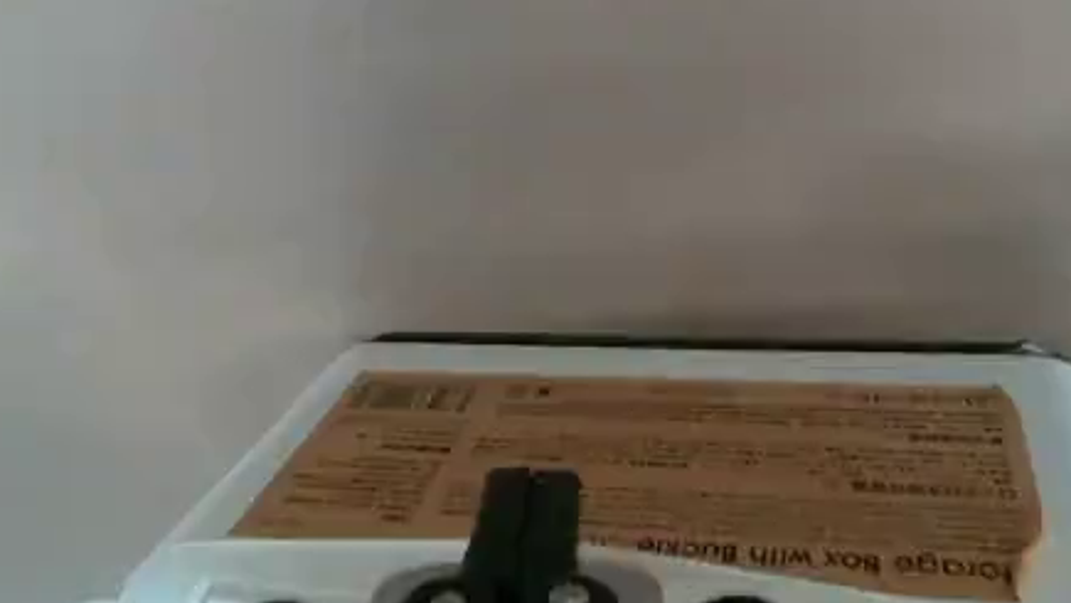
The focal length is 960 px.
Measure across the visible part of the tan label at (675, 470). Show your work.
True size ≈ 15.2 cm
Edge pixels: (303, 443), (1037, 497)
Size in the image = sqrt((1037 - 303)^2 + (497 - 443)^2) = 736 px
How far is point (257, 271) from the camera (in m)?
0.270
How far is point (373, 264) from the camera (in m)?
0.259
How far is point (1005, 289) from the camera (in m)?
0.217
